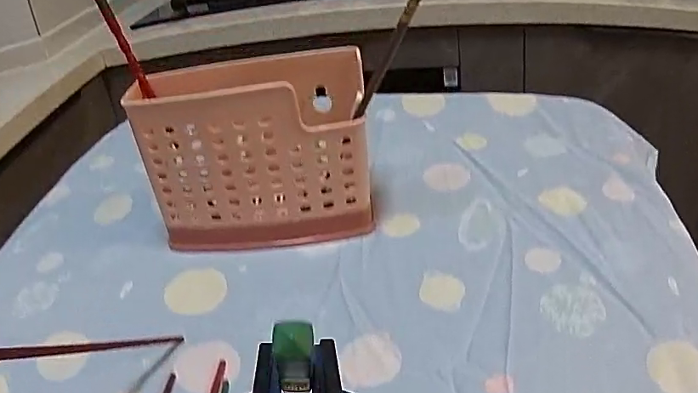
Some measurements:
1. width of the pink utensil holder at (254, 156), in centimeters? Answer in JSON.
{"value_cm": 17.9}
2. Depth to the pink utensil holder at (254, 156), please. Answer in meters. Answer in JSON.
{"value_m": 0.401}
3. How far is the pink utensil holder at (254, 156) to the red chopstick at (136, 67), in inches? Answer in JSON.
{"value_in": 5.2}
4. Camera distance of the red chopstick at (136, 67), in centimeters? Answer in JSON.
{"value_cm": 41.8}
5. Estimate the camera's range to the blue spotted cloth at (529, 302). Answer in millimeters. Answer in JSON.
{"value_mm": 352}
